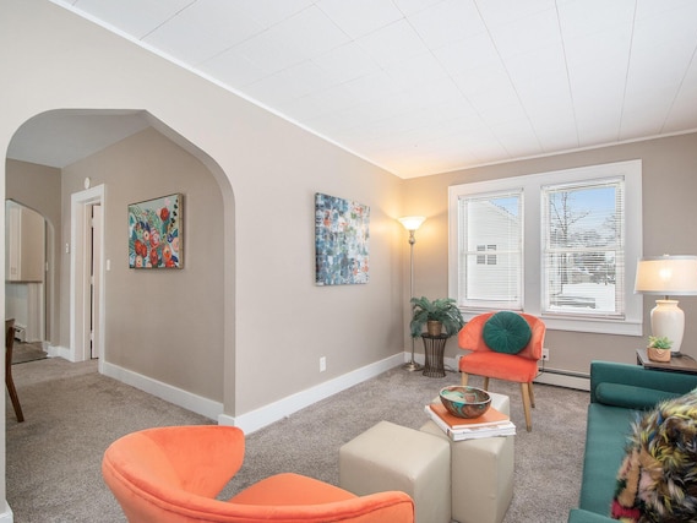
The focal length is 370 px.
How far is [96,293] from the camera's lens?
4.73 metres

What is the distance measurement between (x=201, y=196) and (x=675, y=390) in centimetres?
342

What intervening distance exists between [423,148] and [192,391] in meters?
3.11

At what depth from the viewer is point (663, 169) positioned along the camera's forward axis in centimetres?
325

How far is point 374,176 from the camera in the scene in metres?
4.23

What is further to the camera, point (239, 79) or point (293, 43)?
point (239, 79)

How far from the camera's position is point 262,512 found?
2.33ft

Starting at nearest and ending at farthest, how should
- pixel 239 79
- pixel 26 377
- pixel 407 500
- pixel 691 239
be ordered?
1. pixel 407 500
2. pixel 239 79
3. pixel 691 239
4. pixel 26 377

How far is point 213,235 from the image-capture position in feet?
9.63

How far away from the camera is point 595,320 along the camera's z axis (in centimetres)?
348

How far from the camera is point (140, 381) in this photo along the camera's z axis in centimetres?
356

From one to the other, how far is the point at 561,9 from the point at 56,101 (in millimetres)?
2480

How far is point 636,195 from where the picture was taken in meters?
3.34

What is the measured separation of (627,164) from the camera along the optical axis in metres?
3.39

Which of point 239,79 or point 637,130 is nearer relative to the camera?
point 239,79

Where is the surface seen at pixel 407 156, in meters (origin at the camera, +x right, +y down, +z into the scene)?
(0.65, -1.15, 3.97)

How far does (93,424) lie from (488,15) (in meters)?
3.74

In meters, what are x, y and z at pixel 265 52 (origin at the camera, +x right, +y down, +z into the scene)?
(-0.48, -1.23, 2.16)

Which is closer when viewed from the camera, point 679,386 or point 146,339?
point 679,386

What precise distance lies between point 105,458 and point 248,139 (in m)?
2.34

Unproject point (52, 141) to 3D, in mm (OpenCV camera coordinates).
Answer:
(-3009, -1221, 3827)

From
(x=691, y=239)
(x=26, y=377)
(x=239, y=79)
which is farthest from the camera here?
(x=26, y=377)

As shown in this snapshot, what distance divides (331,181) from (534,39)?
2049mm
